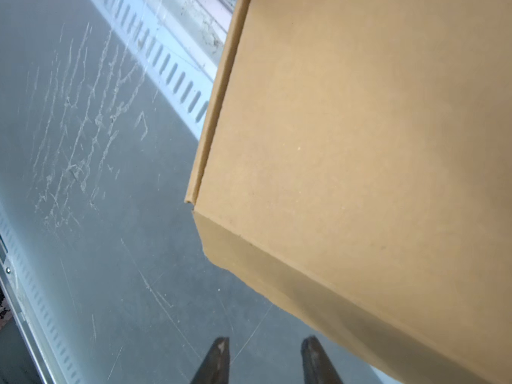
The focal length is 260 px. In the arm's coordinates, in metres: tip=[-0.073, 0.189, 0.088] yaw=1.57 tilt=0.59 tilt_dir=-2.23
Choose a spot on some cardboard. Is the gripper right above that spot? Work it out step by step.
Cardboard: at (409, 192)
Spot straight below the gripper: (324, 276)
Offset right in the picture ≈ 0.044 m
Offset up in the picture ≈ 0.056 m
Picture right, in the arm's axes = (cos(yaw), sin(yaw)) = (cos(1.57), sin(1.57)) = (0.001, 1.000)
Picture up, in the arm's axes = (-sin(yaw), cos(yaw)) = (-1.000, 0.001)
Move = offset right × picture right + offset up × picture up = 0.044 × (0.001, 1.000) + 0.056 × (-1.000, 0.001) = (-0.056, 0.044) m
New position = tip + move = (-0.073, 0.189) + (-0.056, 0.044) = (-0.129, 0.233) m
Length of the move = √((-0.056)² + 0.044²) = 0.071 m
Lined up (within 0.02 m)? 0.071 ≥ 0.02, so no
